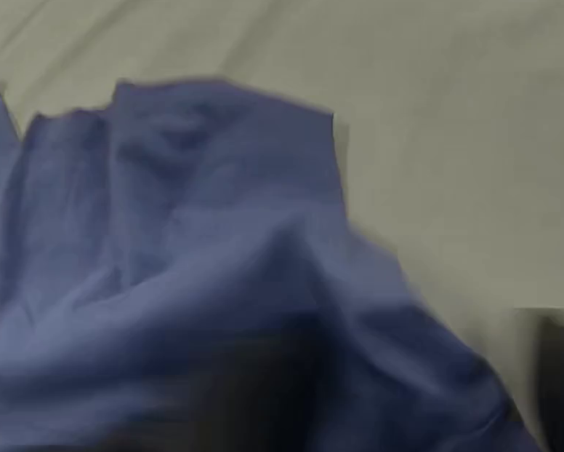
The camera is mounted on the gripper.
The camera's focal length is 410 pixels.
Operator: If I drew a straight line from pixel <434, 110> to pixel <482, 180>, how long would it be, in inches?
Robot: 1.5
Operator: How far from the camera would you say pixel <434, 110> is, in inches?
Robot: 6.3
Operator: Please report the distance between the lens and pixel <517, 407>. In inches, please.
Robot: 3.5
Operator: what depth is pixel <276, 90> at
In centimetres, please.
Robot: 18.2
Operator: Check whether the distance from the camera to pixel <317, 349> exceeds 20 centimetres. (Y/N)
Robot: N
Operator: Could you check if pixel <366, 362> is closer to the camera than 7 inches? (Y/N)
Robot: Y
